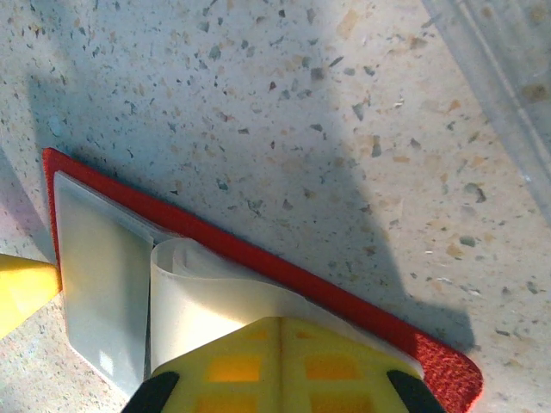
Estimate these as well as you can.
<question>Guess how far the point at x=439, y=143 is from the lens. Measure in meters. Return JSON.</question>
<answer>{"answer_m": 0.068}</answer>
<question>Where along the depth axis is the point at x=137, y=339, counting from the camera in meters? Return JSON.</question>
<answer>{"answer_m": 0.127}</answer>
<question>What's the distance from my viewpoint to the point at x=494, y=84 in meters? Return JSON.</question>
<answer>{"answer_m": 0.061}</answer>
